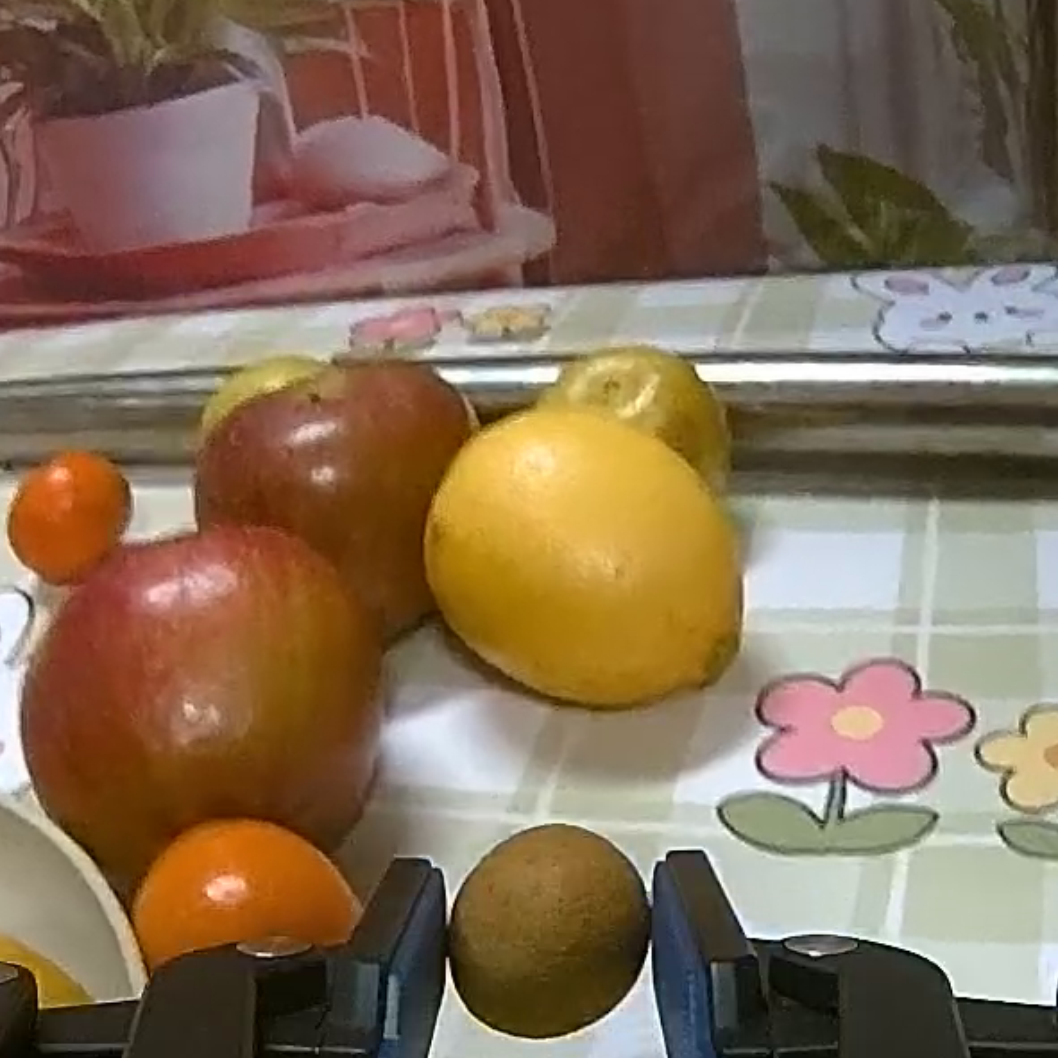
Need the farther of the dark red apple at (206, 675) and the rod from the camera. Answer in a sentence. Checking the dark red apple at (206, 675) against the rod, the farther from the camera turns out to be the rod.
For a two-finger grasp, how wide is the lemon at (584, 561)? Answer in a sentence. In reality, the lemon at (584, 561) is 5.9 centimetres wide.
